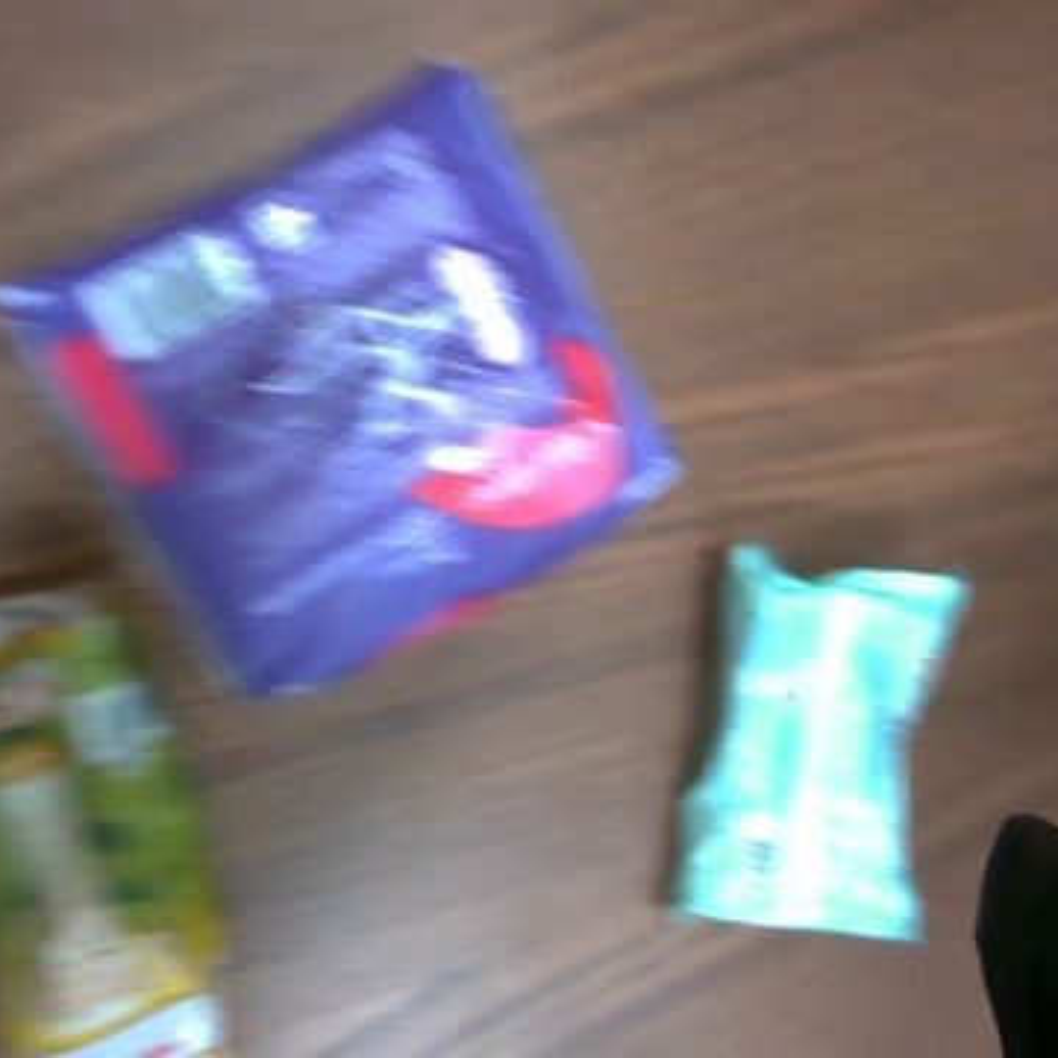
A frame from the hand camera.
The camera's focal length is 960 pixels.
How much is the width of the glossy purple foil snack packet?
=> 12.7 centimetres.
In this picture, how far from the camera is the glossy purple foil snack packet?
=> 22.7 centimetres.
